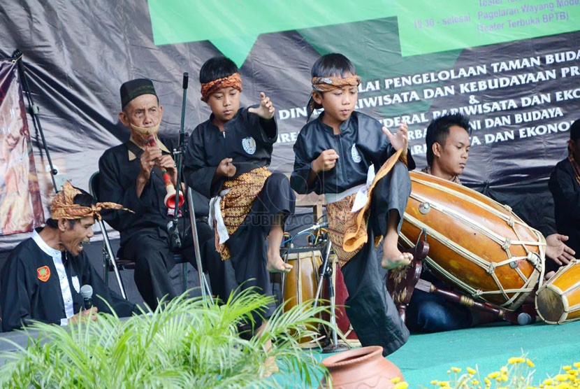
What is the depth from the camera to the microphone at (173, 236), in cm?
1062.2
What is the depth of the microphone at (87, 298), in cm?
951.4
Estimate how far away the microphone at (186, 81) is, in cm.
918.8
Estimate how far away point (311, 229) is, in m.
10.79
